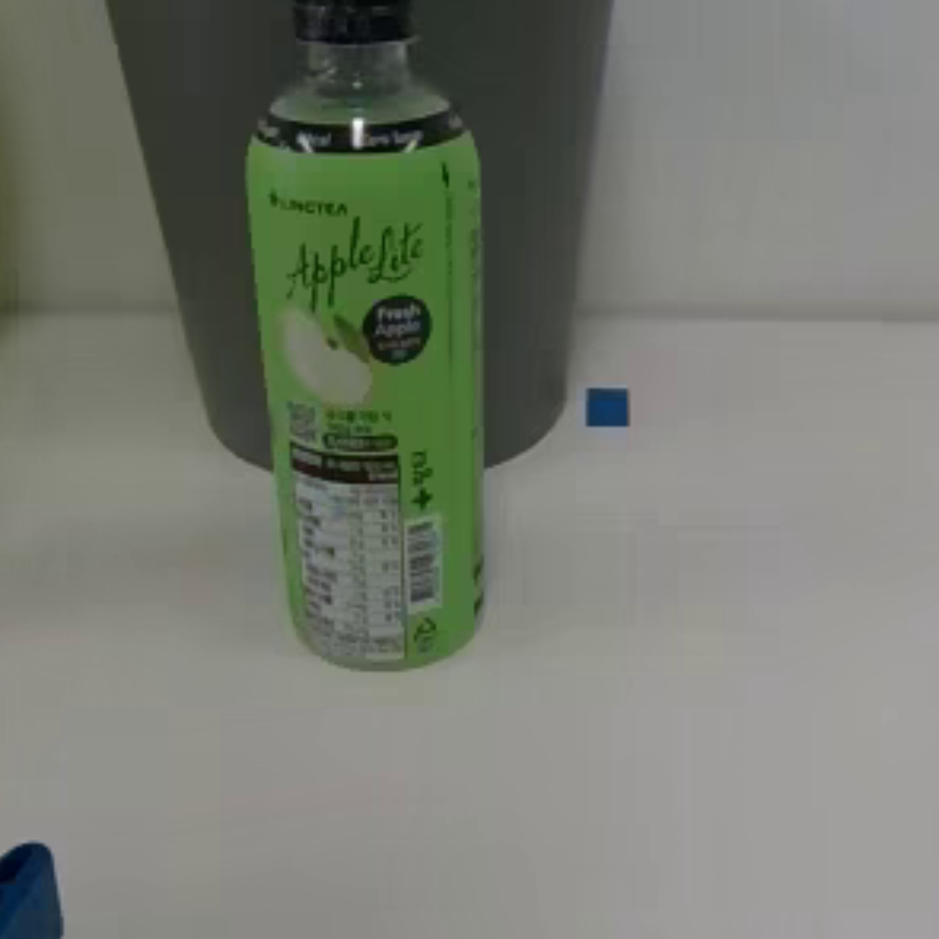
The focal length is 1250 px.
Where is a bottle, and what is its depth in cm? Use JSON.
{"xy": [364, 208], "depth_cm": 31.1}
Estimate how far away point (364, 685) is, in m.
0.387
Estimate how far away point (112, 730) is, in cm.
36.7
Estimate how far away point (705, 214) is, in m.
0.618
